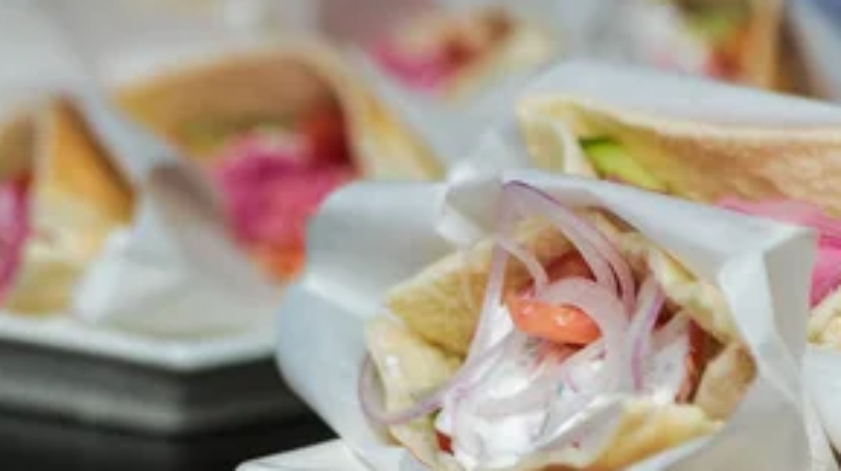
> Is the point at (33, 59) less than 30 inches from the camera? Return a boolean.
false
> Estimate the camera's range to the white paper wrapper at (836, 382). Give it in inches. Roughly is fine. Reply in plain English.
The white paper wrapper at (836, 382) sits 34 inches from the camera.
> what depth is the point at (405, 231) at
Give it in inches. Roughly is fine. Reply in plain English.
The point at (405, 231) sits 38 inches from the camera.
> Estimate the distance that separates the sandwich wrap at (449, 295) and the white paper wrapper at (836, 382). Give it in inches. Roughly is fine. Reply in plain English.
The distance from the sandwich wrap at (449, 295) to the white paper wrapper at (836, 382) is 4 inches.
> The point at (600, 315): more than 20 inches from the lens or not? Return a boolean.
true
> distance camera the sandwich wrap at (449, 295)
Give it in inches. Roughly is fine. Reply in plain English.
The camera is separated from the sandwich wrap at (449, 295) by 37 inches.
